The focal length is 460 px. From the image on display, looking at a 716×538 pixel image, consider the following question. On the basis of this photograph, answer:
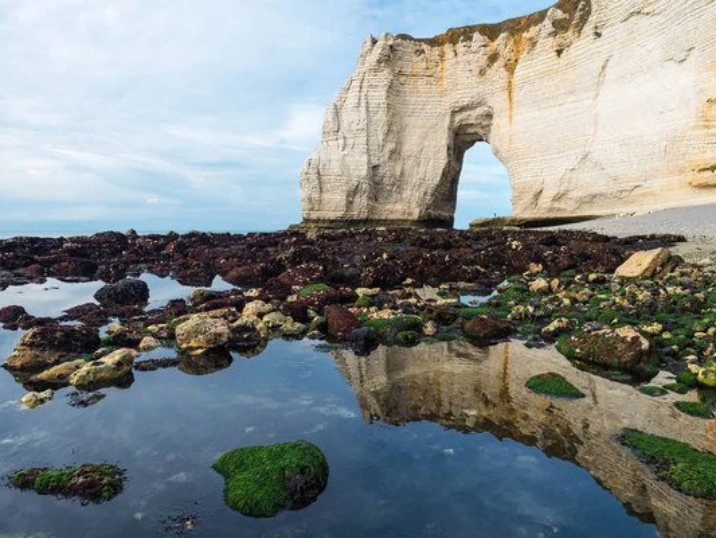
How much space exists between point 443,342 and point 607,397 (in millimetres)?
2548

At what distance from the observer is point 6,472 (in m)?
3.60

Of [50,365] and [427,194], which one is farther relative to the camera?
[427,194]

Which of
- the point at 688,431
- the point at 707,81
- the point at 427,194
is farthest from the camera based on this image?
the point at 427,194

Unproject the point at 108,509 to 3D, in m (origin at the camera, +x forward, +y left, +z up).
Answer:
(3.15, 1.72, -1.65)

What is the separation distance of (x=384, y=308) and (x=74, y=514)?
20.2 feet

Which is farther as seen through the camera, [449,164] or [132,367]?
[449,164]

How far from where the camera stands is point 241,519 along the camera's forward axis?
3041 mm

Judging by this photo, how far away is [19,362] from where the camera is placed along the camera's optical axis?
6.13m

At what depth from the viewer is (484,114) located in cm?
3532

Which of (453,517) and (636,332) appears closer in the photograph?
(453,517)

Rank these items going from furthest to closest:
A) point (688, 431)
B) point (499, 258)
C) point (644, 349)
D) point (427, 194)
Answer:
point (427, 194) > point (499, 258) > point (644, 349) > point (688, 431)

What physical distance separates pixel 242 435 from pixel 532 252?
475 inches

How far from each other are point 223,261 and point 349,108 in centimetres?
2412

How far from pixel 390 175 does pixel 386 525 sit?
35704 millimetres

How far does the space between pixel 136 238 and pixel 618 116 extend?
95.4 ft

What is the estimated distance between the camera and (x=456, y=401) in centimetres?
489

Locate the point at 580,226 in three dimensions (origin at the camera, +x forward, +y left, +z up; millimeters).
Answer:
(25932, -12466, 2370)

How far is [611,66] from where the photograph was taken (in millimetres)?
27323

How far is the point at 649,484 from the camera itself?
3325 millimetres

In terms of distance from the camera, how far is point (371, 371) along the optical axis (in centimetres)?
584

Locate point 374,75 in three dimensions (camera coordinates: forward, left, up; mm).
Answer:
(36018, -1255, 15067)

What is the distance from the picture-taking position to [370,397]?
502 cm
